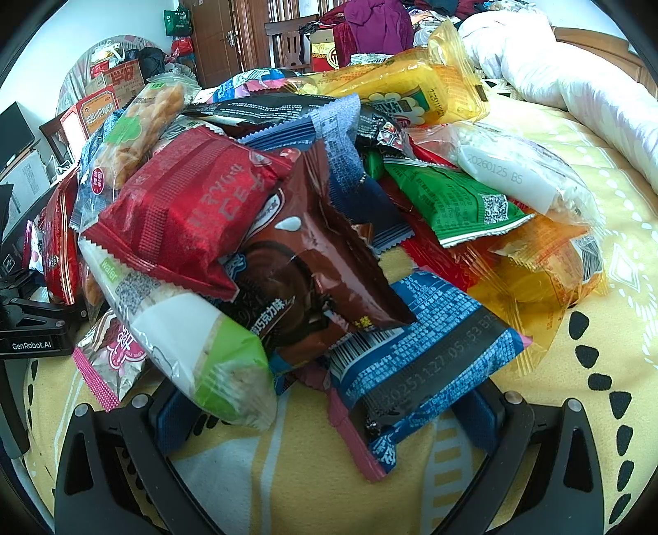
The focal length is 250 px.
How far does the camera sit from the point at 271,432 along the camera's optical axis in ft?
0.239

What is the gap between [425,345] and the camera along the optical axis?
7.0 cm

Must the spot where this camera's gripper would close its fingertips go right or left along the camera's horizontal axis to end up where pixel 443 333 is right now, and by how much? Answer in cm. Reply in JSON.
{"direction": "right", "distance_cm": 3.5}

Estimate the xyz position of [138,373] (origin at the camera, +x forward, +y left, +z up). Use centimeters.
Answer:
(7.8, 7.9, -4.2)

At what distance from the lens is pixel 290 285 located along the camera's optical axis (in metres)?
0.072

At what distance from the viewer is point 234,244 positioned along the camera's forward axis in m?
0.072

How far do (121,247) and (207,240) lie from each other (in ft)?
0.103

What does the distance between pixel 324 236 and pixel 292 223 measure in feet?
0.033

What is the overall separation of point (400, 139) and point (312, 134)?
0.146ft

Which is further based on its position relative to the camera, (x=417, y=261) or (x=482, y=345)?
(x=417, y=261)

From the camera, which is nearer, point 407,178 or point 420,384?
point 420,384

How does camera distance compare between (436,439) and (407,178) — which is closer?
(436,439)

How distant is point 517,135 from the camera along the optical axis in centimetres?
23.8

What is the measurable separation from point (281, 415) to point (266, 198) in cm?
7.4

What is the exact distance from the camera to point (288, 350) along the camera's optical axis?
0.075 meters

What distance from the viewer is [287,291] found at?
0.237 ft

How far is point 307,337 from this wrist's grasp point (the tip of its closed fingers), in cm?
5.9

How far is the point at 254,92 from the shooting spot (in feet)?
0.405

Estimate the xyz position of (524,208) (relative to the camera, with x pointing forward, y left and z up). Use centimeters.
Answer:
(8.3, -8.6, 2.9)

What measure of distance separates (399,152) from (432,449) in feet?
0.414

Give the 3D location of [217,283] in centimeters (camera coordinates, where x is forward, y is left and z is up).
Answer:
(6.7, 3.1, -0.3)

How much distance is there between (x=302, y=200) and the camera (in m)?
0.074

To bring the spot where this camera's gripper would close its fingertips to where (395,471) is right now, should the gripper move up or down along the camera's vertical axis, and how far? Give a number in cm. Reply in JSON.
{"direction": "down", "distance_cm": 2.5}

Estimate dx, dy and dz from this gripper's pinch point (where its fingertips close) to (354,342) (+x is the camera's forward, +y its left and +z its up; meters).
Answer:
(-0.051, -0.007, 0.015)

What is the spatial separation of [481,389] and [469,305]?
1.13 inches
